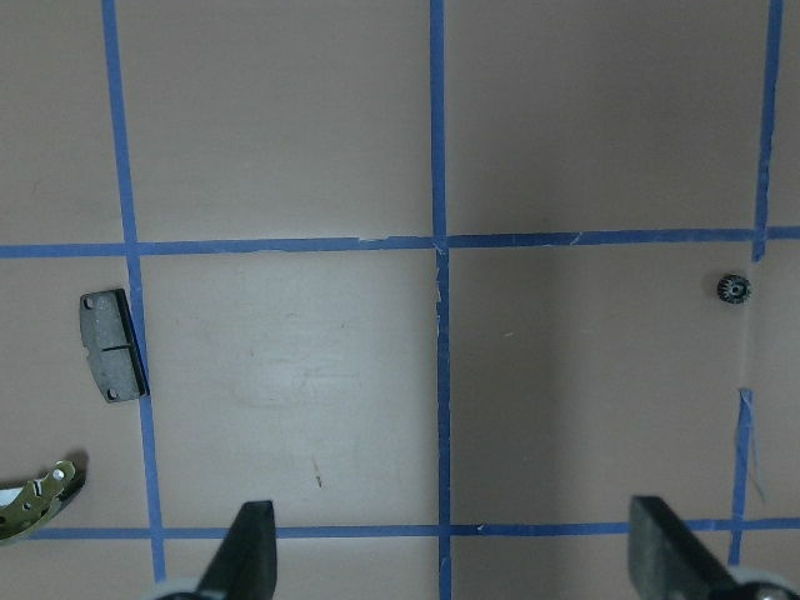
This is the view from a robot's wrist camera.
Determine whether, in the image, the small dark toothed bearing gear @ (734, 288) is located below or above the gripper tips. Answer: above
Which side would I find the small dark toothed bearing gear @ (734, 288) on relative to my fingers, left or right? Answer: right
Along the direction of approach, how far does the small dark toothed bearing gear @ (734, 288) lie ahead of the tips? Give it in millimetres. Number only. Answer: 291
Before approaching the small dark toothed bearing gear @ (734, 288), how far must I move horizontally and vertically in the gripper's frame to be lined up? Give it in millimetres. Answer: 239 right, 36 up
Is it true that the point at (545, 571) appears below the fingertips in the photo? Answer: yes
